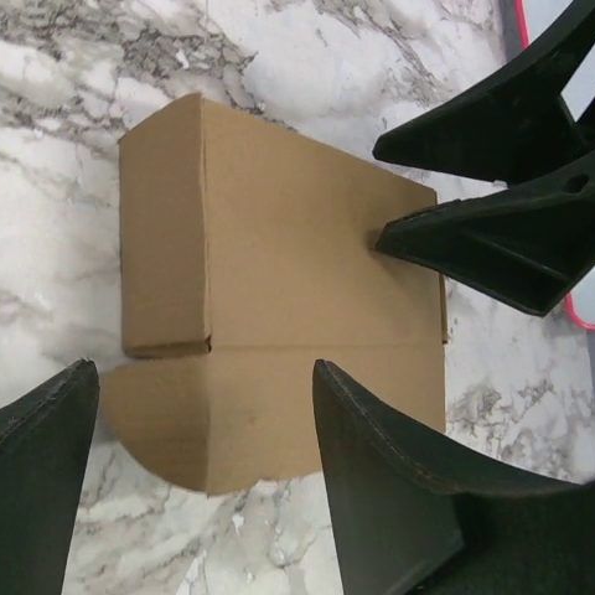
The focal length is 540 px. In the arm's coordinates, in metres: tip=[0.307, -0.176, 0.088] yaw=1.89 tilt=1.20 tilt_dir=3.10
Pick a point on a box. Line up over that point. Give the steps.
Box: pixel (262, 291)
Where the gripper would land: (73, 381)
Offset right in the image ≈ 0.048 m
Offset up in the image ≈ 0.034 m
Image right, in the arm's axes = (cos(yaw), sin(yaw)) = (cos(1.89), sin(1.89)) = (-0.314, 0.949)
Image up, in the arm's axes = (-sin(yaw), cos(yaw)) = (-0.949, -0.314)
Move = offset right × image right + offset up × image up = 0.048 × (-0.314, 0.949) + 0.034 × (-0.949, -0.314) = (-0.047, 0.035) m
Goal = tip + move = (0.307, -0.176) + (-0.047, 0.035) = (0.260, -0.141) m
Distance to move = √((-0.047)² + 0.035²) = 0.059 m
Lined up before moving (within 0.02 m)? 0.059 ≥ 0.02, so no
